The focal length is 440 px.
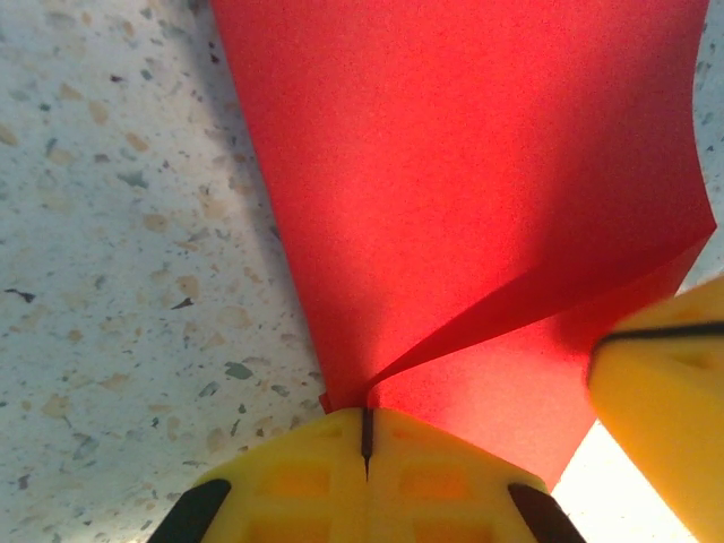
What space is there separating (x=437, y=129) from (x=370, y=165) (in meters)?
0.014

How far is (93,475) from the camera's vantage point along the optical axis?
7.5 centimetres

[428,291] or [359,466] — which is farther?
[428,291]

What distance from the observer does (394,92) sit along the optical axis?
0.073m

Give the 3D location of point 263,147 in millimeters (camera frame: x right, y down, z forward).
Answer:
(-15, -19, 68)

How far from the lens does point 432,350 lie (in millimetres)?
93

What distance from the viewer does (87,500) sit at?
0.249 feet

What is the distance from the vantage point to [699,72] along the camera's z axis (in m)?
0.099

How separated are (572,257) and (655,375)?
0.037 meters

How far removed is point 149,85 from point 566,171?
0.079 metres

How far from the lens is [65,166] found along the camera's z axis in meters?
0.060

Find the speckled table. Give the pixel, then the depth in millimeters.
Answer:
[113, 282], 67 millimeters

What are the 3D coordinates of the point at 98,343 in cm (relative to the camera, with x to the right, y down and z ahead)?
(-4.1, 1.1, 6.8)

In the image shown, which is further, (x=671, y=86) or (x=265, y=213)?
(x=671, y=86)

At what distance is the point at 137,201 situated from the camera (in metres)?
0.064

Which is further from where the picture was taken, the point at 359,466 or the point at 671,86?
the point at 671,86

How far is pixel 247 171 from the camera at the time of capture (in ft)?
0.226
